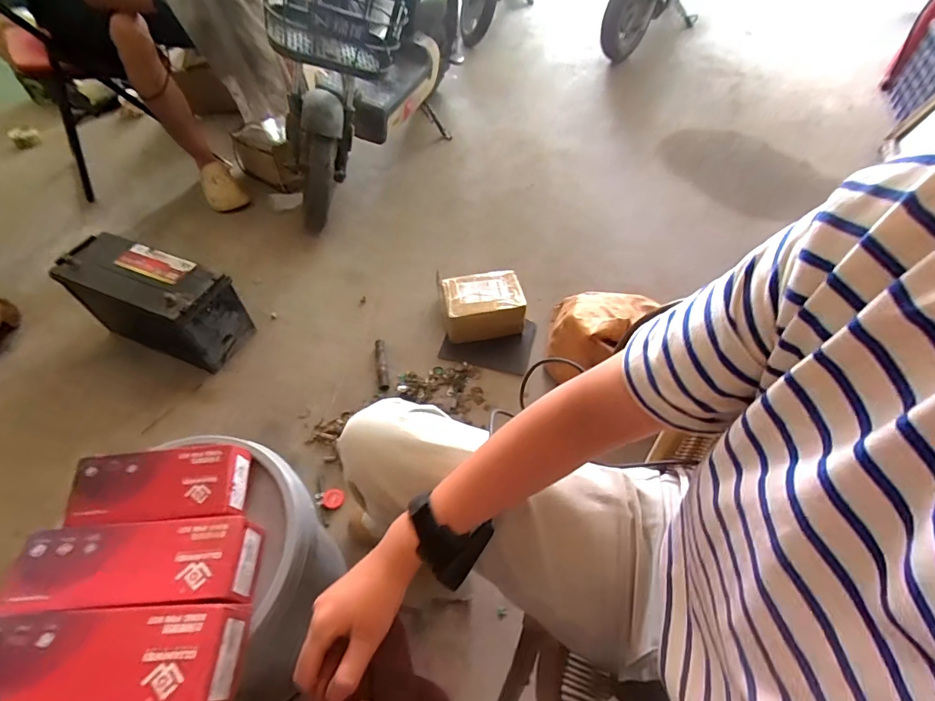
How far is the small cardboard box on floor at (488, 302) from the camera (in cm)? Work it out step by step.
Edge pixels: (444, 312), (526, 301)
Real size ≈ 22.0 cm
Apparent size = √((526 − 444)² + (312 − 301)²) = 83 px
Focal length ≈ 450 px
Distance = focal length × real size ÷ apparent size = 450 × 22.0 ÷ 83 = 119.3 cm
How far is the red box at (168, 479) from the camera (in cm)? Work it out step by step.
Edge pixels: (69, 493), (249, 477)
Real size ≈ 21.7 cm
Apparent size = √((249 − 69)² + (493 − 477)²) = 181 px
Distance = focal length × real size ÷ apparent size = 450 × 21.7 ÷ 181 = 54.0 cm
